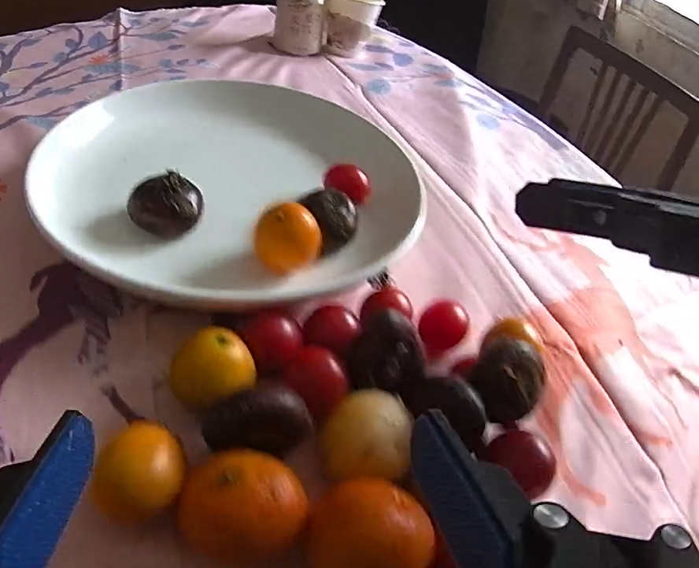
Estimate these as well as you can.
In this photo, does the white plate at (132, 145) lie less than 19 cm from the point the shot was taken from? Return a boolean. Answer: False
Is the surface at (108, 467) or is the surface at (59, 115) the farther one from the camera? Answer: The surface at (59, 115).
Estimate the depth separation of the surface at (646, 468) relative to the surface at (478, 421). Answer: Around 3.3 cm.
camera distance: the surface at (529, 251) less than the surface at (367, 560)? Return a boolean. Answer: False
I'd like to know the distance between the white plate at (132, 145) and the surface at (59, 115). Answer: Around 11.8 cm.
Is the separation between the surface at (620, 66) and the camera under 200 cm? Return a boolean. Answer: True
